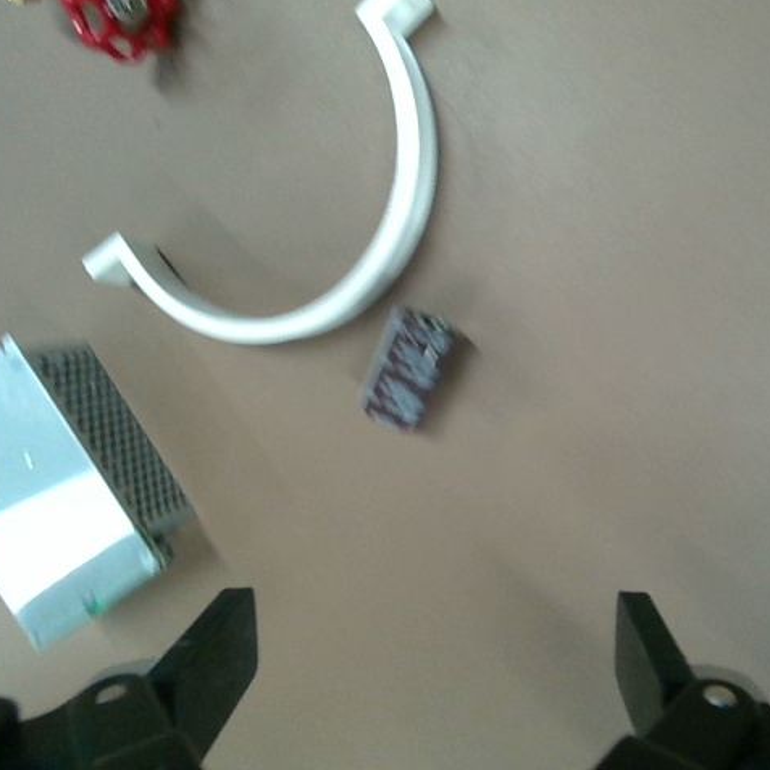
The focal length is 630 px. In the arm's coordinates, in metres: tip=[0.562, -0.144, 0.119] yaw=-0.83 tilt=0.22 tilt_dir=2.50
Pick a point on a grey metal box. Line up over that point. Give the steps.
Grey metal box: pixel (66, 481)
Where the gripper would land: (511, 490)
Gap right in the picture ≈ -0.210 m
Gap up in the picture ≈ 0.003 m
Picture right, in the arm's axes = (cos(yaw), sin(yaw)) = (cos(-0.83), sin(-0.83)) = (0.675, -0.738)
Picture up, in the arm's axes = (-sin(yaw), cos(yaw)) = (0.738, 0.675)
Move = gap right × picture right + gap up × picture up = -0.210 × (0.675, -0.738) + 0.003 × (0.738, 0.675) = (-0.140, 0.157) m
Target = tip + move = (0.562, -0.144) + (-0.140, 0.157) = (0.422, 0.013) m
Length of the move = √((-0.140)² + 0.157²) = 0.210 m
Lined up before moving (within 0.02 m)? 0.210 ≥ 0.02, so no
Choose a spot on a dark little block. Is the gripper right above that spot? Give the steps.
Dark little block: pixel (414, 367)
Where the gripper would land: (511, 490)
Gap right in the picture ≈ -0.036 m
Gap up in the picture ≈ 0.059 m
Picture right, in the arm's axes = (cos(yaw), sin(yaw)) = (cos(-0.83), sin(-0.83)) = (0.675, -0.738)
Picture up, in the arm's axes = (-sin(yaw), cos(yaw)) = (0.738, 0.675)
Move = gap right × picture right + gap up × picture up = -0.036 × (0.675, -0.738) + 0.059 × (0.738, 0.675) = (0.019, 0.066) m
Target = tip + move = (0.562, -0.144) + (0.019, 0.066) = (0.581, -0.078) m
Length of the move = √(0.019² + 0.066²) = 0.069 m
Lined up (within 0.02 m)? 0.069 ≥ 0.02, so no
